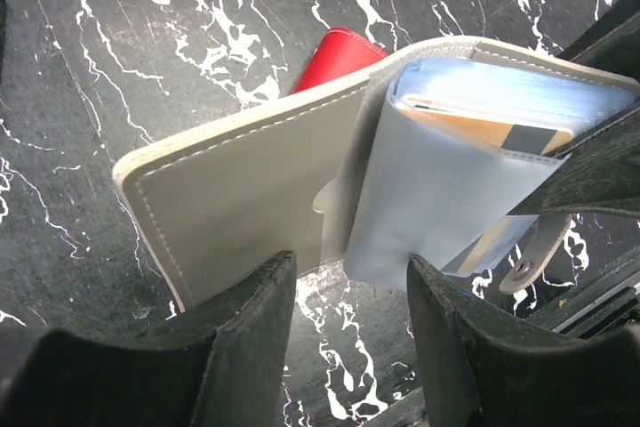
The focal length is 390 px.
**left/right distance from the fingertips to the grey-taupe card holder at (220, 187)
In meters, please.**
0.032 to the left

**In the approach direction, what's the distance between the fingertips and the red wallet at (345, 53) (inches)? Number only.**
5.7

